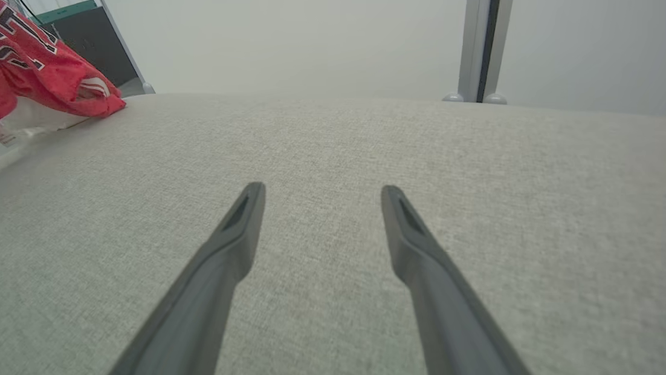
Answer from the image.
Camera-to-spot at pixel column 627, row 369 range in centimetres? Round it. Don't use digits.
ten centimetres
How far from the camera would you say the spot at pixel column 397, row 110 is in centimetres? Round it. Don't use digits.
twenty-nine centimetres
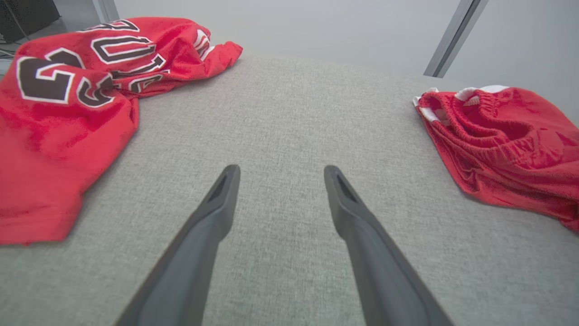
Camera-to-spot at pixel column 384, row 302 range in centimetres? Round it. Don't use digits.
five centimetres
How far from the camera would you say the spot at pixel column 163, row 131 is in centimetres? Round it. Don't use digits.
twenty-one centimetres
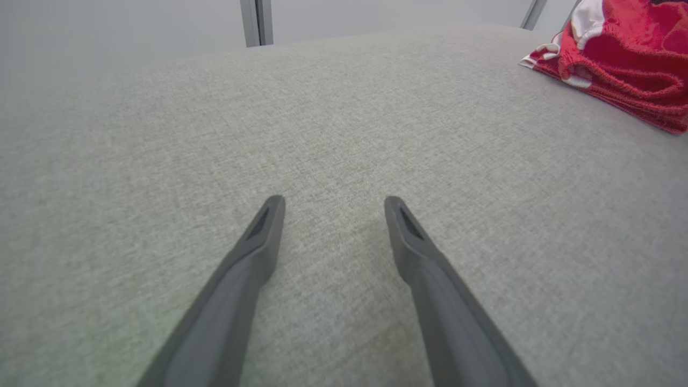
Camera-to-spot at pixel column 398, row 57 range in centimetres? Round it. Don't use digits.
twenty-six centimetres
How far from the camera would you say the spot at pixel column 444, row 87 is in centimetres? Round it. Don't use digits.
twenty-one centimetres
